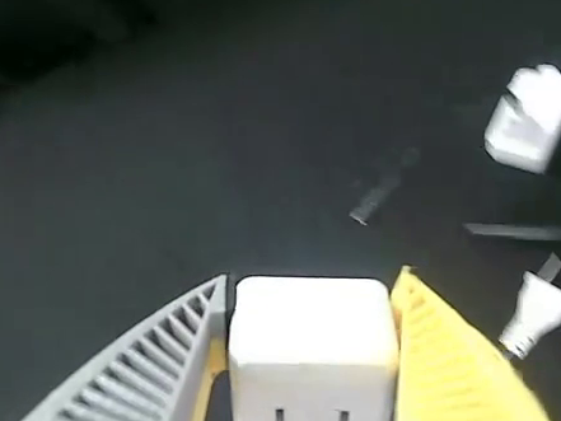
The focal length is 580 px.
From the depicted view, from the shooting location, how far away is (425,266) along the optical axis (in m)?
0.328

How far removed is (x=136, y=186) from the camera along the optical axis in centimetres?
41.4

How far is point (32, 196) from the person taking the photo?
44.6cm

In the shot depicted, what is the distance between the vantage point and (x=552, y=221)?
313 mm

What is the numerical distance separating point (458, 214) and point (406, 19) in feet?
0.449

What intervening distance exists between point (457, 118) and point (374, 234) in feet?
0.279

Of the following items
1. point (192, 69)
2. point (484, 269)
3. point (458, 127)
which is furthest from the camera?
point (192, 69)

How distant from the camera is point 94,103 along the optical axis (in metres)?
0.452

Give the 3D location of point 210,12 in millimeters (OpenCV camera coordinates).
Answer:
(-53, -152, 439)

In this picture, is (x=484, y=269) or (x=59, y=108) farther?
(x=59, y=108)

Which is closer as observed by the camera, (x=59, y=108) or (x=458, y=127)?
(x=458, y=127)

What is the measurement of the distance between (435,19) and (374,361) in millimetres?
315

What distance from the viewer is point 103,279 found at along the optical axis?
1.314 feet

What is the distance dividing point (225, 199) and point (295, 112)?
2.93 inches

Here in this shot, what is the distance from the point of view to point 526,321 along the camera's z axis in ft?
0.990

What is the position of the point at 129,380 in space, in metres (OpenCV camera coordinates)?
(-0.025, 0.028, 0.094)

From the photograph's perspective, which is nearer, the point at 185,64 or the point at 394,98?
the point at 394,98

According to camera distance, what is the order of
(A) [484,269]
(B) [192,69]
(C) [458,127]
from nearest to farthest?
(A) [484,269] < (C) [458,127] < (B) [192,69]

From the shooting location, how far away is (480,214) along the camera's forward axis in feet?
1.070

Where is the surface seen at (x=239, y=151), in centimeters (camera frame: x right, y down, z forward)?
(-2.8, -4.0, 39.2)

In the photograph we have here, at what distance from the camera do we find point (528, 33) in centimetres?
34.8

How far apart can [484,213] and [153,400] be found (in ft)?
0.892

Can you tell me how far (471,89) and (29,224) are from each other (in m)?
0.329
